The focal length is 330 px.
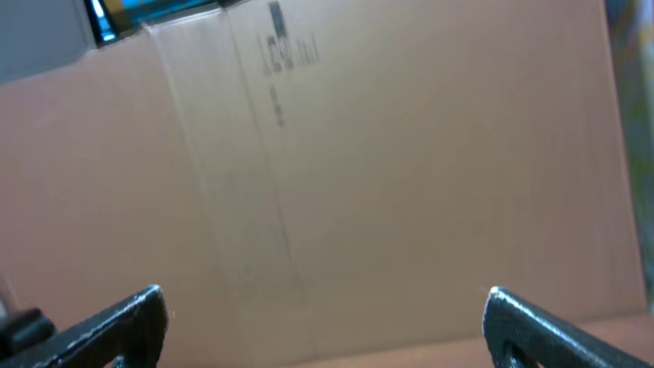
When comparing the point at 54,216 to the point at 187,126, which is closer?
the point at 187,126

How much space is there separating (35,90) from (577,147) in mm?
1101

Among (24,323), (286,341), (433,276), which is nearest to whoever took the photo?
(24,323)

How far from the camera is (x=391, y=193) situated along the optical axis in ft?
2.131

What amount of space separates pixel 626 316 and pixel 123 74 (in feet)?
3.615

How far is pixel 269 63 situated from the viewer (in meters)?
0.638

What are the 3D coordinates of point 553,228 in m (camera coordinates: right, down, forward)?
(0.438, 0.088, 0.628)

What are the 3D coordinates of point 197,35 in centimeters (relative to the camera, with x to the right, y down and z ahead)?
(-24.7, -28.8, 64.4)

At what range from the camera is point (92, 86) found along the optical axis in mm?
688

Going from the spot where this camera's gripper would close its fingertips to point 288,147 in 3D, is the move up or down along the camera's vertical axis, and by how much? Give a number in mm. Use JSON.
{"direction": "up", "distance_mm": 104}

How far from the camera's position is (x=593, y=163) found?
1.978 ft

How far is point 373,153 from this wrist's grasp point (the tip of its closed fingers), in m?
0.563

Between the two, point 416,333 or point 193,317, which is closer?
point 416,333

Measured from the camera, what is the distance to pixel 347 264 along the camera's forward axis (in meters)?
0.681

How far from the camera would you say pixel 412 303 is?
2.239 ft

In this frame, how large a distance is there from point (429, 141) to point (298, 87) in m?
0.270

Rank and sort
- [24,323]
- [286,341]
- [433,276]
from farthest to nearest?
[286,341]
[433,276]
[24,323]

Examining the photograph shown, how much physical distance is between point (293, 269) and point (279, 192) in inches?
6.51

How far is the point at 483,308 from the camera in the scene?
67.0 centimetres

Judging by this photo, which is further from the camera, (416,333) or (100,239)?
(100,239)

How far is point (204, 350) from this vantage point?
762mm

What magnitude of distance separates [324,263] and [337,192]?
0.151m

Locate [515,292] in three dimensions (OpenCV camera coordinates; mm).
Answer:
(383, 220, 658)

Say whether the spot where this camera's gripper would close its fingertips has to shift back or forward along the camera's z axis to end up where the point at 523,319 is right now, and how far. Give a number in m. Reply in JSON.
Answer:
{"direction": "back", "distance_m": 0.018}

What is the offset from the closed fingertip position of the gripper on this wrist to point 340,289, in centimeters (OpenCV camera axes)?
(3.5, 18.9, 59.8)

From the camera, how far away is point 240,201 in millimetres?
686

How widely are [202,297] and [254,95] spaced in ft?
1.497
